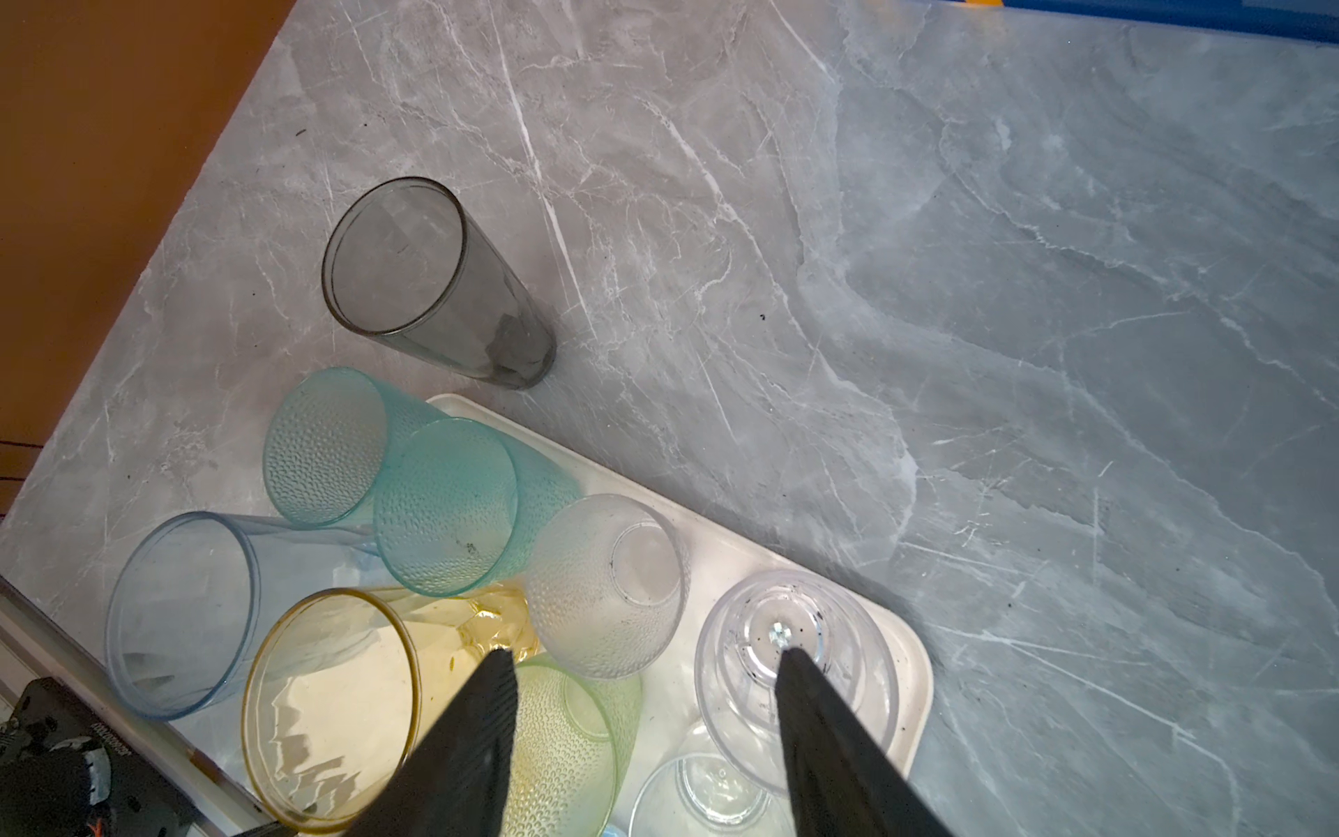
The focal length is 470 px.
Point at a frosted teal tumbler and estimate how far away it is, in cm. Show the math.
Location: (471, 492)
Edge pixels: (396, 460), (527, 561)
Size in the image = √((527 - 396)² + (561 - 460)²) = 165 px
Actual size ≈ 8.1 cm
Depth = focal length · actual size / size in the image = 470 · 8.1 / 165 = 23.1 cm
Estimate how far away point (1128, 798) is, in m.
0.24
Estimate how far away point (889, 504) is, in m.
0.29
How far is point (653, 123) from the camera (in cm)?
39.3
